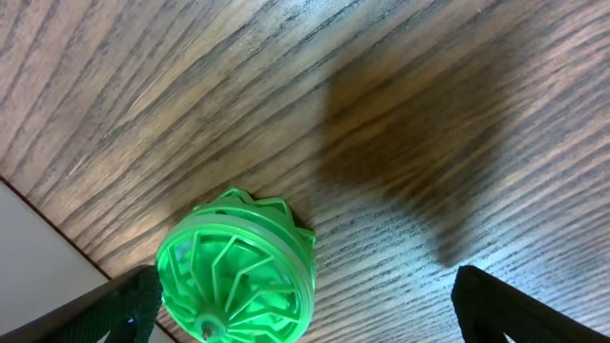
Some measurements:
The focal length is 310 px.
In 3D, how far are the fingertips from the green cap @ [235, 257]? 2.2 cm
